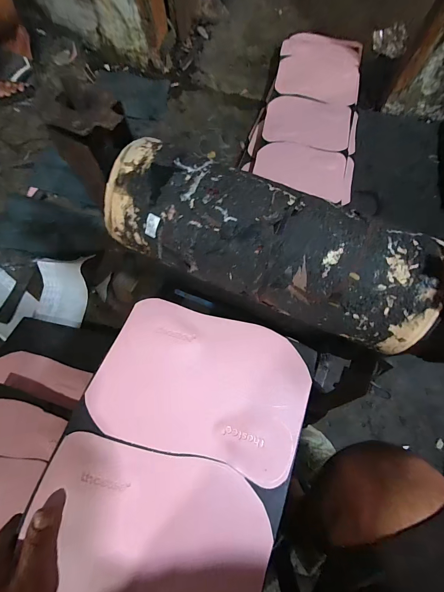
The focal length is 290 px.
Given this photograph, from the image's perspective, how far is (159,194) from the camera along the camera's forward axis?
0.291 meters

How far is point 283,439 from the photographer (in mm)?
360

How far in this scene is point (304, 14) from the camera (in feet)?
3.522

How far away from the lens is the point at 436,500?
0.254m

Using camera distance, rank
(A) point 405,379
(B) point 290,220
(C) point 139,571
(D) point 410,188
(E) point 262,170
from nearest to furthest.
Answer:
(B) point 290,220
(C) point 139,571
(A) point 405,379
(E) point 262,170
(D) point 410,188

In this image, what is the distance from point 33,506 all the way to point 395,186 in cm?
112.6

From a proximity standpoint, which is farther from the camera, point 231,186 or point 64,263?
point 64,263

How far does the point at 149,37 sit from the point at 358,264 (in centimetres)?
106.4

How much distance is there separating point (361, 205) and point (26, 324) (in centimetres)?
94.8

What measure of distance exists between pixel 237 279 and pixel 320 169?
67.1 centimetres

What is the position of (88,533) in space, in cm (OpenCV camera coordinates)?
(-14.1, 25.2, 31.0)

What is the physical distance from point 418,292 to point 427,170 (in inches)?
34.26

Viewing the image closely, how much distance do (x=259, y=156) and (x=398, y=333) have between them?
2.295ft

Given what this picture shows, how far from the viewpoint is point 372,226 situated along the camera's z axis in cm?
27.7

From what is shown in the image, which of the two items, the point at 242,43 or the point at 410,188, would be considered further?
the point at 242,43

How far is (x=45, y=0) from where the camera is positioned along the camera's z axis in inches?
34.31

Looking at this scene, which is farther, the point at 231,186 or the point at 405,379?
the point at 405,379

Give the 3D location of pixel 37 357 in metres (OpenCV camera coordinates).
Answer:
(-0.435, 0.146, 0.689)

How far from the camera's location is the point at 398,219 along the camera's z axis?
915 mm

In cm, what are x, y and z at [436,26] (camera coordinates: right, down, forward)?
(53.4, -67.0, 72.7)

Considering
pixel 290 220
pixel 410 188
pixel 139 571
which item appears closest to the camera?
pixel 290 220

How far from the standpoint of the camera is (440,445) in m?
0.664

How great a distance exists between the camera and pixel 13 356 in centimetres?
66.7
